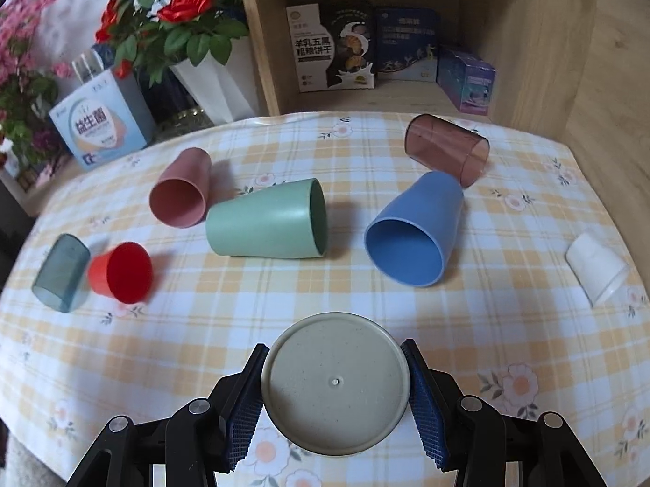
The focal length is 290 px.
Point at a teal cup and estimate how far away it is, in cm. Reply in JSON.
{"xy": [282, 220], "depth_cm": 22.7}
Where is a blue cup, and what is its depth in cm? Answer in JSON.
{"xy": [409, 241], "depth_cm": 26.6}
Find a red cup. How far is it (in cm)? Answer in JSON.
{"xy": [121, 273], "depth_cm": 24.1}
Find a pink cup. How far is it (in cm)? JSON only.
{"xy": [178, 199], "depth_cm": 32.1}
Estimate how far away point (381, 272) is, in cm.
26.3
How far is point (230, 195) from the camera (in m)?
0.339
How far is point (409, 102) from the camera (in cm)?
50.1
